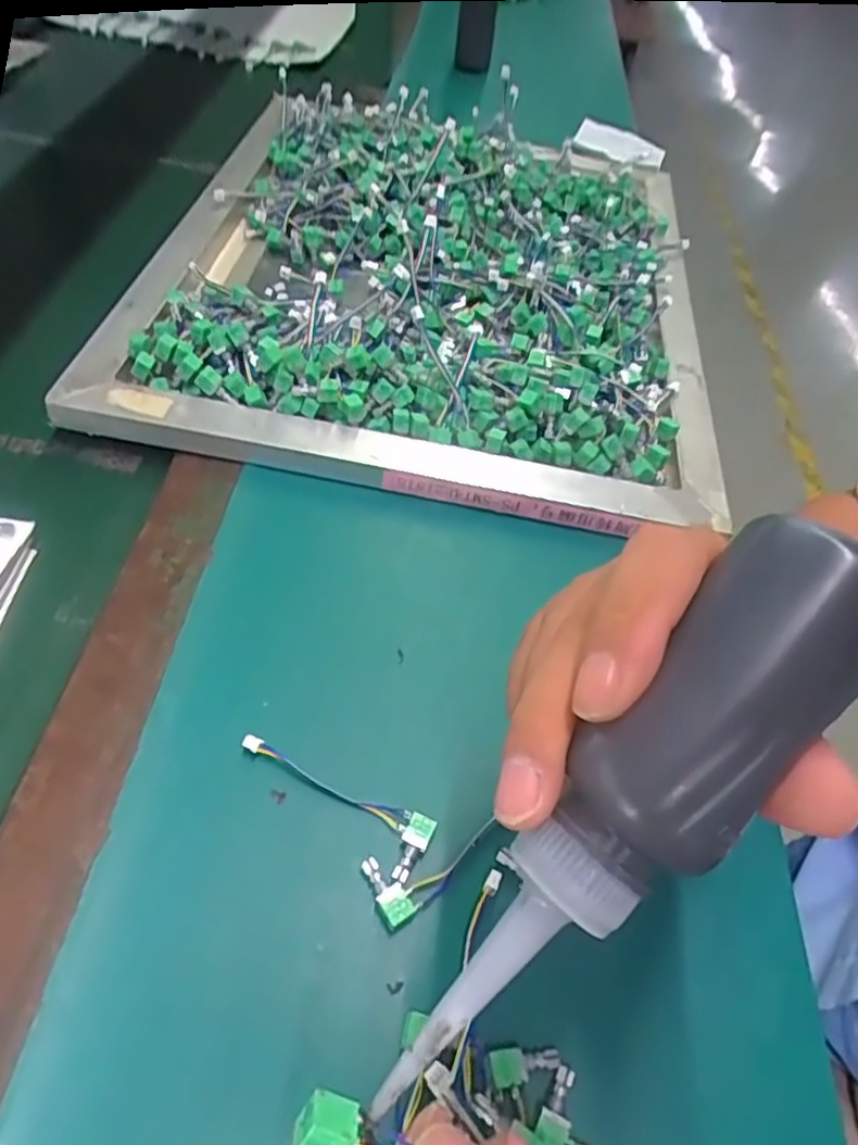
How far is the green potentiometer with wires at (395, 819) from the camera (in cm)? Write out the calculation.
Endpoints: (241, 743), (432, 838)
Physical size ≈ 9.5 cm
Size in pixels = sqrt((432 - 241)^2 + (838 - 743)^2) = 213 px
Focal length ≈ 720 px
Distance from the camera = focal length * physical size / size in pixels = 720 * 9.5 / 213 = 32.1 cm
